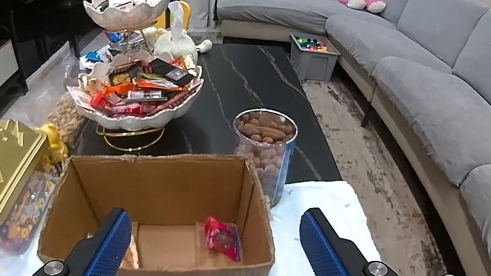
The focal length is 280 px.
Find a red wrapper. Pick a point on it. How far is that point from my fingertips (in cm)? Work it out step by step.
Where the fingertips would meet: pixel (218, 211), depth ≈ 12.9 cm
Red wrapper: pixel (222, 238), depth ≈ 36.9 cm
Forward = object depth − fingertip depth = 36.9 − 12.9 = 24.0 cm
Right of the fingertips ≈ 0.8 cm
Down from the fingertips ≈ 10.7 cm
Total distance = √(forward² + right² + down²) = √(24.0² + 0.8² + 10.7²) = 26.3 cm
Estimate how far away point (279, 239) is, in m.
0.408
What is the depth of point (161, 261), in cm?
36.8
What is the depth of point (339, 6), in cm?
176.7
